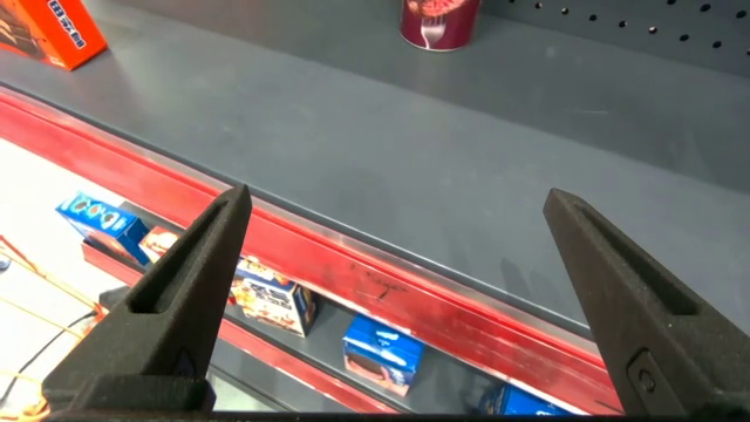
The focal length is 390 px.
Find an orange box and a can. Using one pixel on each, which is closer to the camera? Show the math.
Orange box: pixel (50, 33), depth ≈ 27.7 cm
Can: pixel (438, 21), depth ≈ 32.8 cm
Comparison: 27.7 < 32.8
Closer: orange box
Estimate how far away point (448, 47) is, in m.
0.347
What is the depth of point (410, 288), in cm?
21.4
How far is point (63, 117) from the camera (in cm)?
26.3
